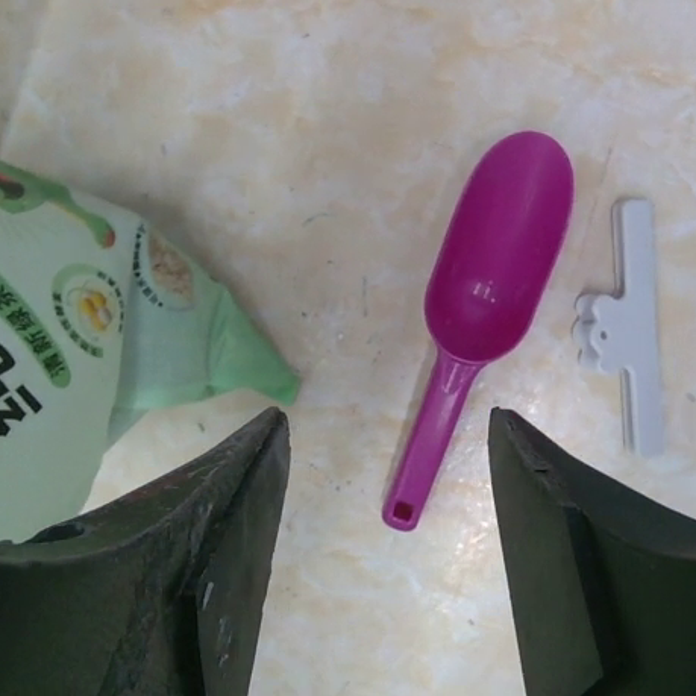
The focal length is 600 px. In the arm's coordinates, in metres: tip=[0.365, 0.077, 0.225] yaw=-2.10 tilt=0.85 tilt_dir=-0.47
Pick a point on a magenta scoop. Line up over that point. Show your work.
Magenta scoop: at (499, 249)
Where the gripper would land: (419, 363)
Gap right in the image ≈ 0.043 m
Gap up in the image ≈ 0.065 m
Image right, in the arm's axes = (cos(yaw), sin(yaw)) = (cos(-2.10), sin(-2.10)) = (-0.505, -0.863)
Image up, in the arm's axes = (-sin(yaw), cos(yaw)) = (0.863, -0.505)
Move = gap right × image right + gap up × image up = 0.043 × (-0.505, -0.863) + 0.065 × (0.863, -0.505) = (0.034, -0.070) m
Target = tip + move = (0.365, 0.077) + (0.034, -0.070) = (0.399, 0.007) m
Length of the move = √(0.034² + (-0.070)²) = 0.078 m
Lined up already (within 0.02 m)? 0.078 ≥ 0.02, so no
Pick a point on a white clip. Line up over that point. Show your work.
White clip: at (627, 326)
Where the gripper would land: (419, 363)
Gap right in the image ≈ 0.118 m
Gap up in the image ≈ 0.024 m
Image right, in the arm's axes = (cos(yaw), sin(yaw)) = (cos(-2.10), sin(-2.10)) = (-0.505, -0.863)
Image up, in the arm's axes = (-sin(yaw), cos(yaw)) = (0.863, -0.505)
Move = gap right × image right + gap up × image up = 0.118 × (-0.505, -0.863) + 0.024 × (0.863, -0.505) = (-0.039, -0.114) m
Target = tip + move = (0.365, 0.077) + (-0.039, -0.114) = (0.326, -0.037) m
Length of the move = √((-0.039)² + (-0.114)²) = 0.120 m
Lined up already (within 0.02 m)? 0.120 ≥ 0.02, so no
